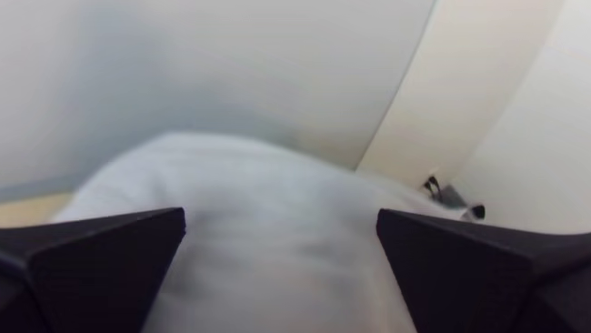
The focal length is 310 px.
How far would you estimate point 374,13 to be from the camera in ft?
1.25

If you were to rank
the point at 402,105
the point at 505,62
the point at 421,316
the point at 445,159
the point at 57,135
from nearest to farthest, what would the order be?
the point at 421,316 < the point at 57,135 < the point at 402,105 < the point at 505,62 < the point at 445,159

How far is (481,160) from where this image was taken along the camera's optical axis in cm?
120.7

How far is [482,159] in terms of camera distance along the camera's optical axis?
3.945 ft

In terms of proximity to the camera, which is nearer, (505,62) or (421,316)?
(421,316)

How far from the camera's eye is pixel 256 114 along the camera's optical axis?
0.41m

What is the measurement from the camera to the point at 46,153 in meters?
0.27

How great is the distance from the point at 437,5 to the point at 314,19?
24.2 centimetres

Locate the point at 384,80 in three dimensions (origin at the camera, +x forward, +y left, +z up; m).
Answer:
(0.507, -0.153, 0.145)

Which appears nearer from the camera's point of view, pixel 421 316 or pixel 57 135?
pixel 421 316

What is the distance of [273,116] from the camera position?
42.8cm

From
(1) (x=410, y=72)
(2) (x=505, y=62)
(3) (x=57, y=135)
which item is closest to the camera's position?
(3) (x=57, y=135)

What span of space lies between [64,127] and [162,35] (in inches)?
5.92

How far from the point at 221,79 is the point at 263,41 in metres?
0.07

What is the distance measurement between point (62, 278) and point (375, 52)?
474 mm

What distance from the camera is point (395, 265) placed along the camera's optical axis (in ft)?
0.32

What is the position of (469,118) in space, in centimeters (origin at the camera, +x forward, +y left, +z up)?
(86.6, -54.9, 13.8)

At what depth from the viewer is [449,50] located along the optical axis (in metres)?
0.53

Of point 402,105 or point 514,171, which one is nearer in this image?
point 402,105

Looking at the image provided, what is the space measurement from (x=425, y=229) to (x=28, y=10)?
1.027ft

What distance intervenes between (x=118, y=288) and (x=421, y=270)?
0.08m

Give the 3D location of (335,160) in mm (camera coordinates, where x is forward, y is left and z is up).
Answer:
(611, -78, 11)

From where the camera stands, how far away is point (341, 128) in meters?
0.54
